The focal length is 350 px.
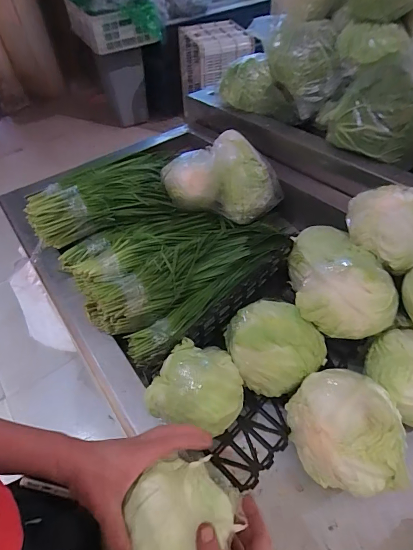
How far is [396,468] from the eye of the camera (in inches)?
16.89

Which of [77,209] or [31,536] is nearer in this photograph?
[31,536]

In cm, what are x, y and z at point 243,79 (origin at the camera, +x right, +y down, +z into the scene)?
(9.2, -48.9, 87.5)

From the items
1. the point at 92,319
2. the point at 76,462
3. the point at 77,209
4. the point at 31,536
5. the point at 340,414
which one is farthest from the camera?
the point at 77,209

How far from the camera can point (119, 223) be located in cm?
72.2

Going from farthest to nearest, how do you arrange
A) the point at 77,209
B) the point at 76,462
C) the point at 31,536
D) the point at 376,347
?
1. the point at 77,209
2. the point at 376,347
3. the point at 76,462
4. the point at 31,536

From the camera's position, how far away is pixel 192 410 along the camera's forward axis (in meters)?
0.469

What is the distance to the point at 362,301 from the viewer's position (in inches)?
19.03

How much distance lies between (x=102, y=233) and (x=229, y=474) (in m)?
0.500

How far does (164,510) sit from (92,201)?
21.47 inches

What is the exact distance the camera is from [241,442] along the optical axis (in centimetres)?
54.9

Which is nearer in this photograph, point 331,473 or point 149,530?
point 149,530

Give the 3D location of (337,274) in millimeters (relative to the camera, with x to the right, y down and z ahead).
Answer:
(187, -1, 501)

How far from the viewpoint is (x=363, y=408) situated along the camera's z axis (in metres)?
0.433

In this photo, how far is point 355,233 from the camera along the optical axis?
56.1 cm

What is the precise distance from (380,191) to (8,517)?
60.4cm

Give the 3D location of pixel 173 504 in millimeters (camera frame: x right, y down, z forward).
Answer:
(-33, 232, 353)

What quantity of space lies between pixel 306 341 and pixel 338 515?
24.3cm

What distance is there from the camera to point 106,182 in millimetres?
724

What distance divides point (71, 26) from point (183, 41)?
645mm

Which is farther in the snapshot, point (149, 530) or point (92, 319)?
point (92, 319)

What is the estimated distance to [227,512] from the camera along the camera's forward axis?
36.0cm

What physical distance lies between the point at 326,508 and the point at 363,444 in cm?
14.4
